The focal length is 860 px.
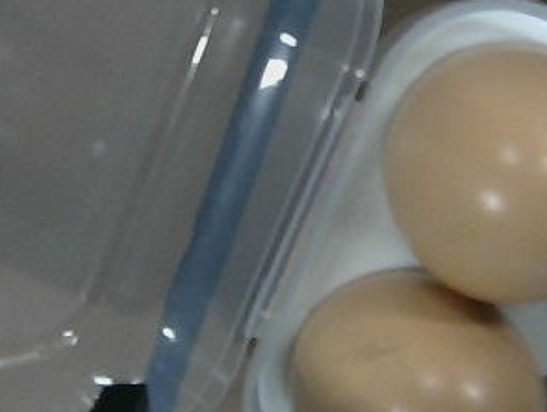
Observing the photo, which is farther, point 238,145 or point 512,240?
point 238,145

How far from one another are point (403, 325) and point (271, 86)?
0.198 feet

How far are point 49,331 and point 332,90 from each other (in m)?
0.084

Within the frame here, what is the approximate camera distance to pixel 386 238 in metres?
0.153

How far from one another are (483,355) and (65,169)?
9.6 centimetres

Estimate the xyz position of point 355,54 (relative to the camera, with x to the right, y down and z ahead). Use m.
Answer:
(0.016, -0.031, 0.171)

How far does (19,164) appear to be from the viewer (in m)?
0.185

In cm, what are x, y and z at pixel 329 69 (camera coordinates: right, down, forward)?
(1.1, -2.8, 17.3)

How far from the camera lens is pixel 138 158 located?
0.184 meters

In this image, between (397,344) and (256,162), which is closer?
(397,344)

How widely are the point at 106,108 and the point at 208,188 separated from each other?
27mm

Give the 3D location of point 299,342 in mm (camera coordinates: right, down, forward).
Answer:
(5, 24, 157)

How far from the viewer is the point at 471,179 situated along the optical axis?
5.15 inches

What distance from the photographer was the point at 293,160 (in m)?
0.174

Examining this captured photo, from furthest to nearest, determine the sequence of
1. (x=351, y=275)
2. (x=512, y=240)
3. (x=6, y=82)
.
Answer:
(x=6, y=82)
(x=351, y=275)
(x=512, y=240)

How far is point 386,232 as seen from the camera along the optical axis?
0.500 feet

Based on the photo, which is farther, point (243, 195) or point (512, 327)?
point (243, 195)

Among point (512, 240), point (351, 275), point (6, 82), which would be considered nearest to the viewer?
point (512, 240)

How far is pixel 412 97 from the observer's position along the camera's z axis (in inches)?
5.48

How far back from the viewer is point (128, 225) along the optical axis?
7.43 inches

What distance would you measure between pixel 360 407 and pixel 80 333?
0.261ft

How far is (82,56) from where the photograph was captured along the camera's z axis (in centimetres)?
17.8

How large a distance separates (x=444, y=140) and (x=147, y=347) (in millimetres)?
94
